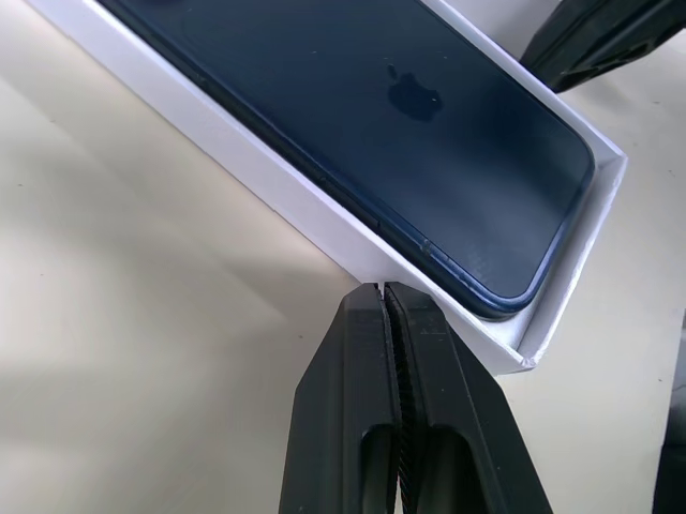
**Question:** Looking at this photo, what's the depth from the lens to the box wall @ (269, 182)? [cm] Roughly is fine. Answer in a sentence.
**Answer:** From the viewpoint of this photo, the box wall @ (269, 182) is 10 cm away.

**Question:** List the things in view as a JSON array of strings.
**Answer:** ["phone", "white box", "black gripper", "pale surface"]

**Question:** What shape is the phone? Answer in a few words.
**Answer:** Rectangle with rounded corners

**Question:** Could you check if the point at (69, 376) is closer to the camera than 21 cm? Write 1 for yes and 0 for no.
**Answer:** 1

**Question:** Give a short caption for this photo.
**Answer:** Gripper beside a boxed phone

